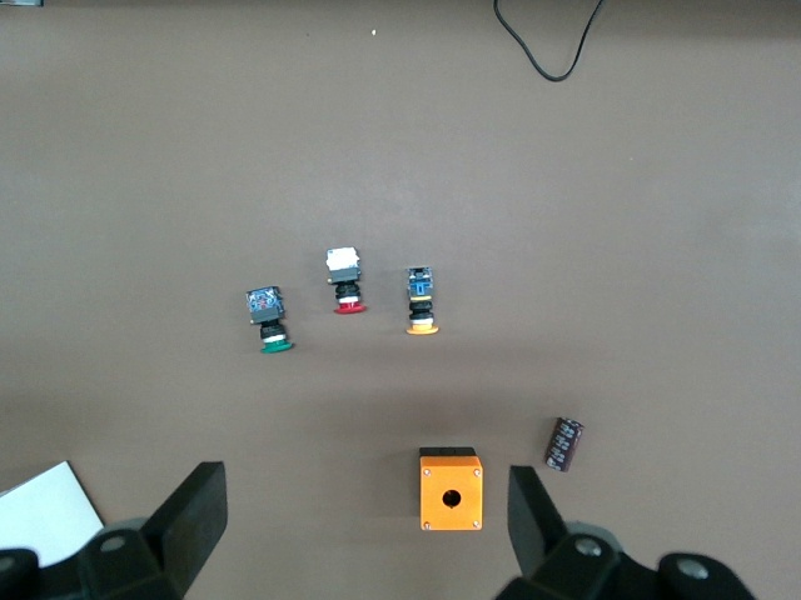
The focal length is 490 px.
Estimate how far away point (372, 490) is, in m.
0.630
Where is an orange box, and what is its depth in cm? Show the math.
Position in the image: (452, 474)
Opposite edges: (451, 448), (451, 529)
Apparent span = 529 − 448 = 81 px
True span ≈ 9.5 cm
Distance from the camera = focal length × true span ÷ apparent span = 490 × 9.5 ÷ 81 = 57.5 cm
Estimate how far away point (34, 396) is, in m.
0.615
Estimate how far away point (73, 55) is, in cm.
58.1
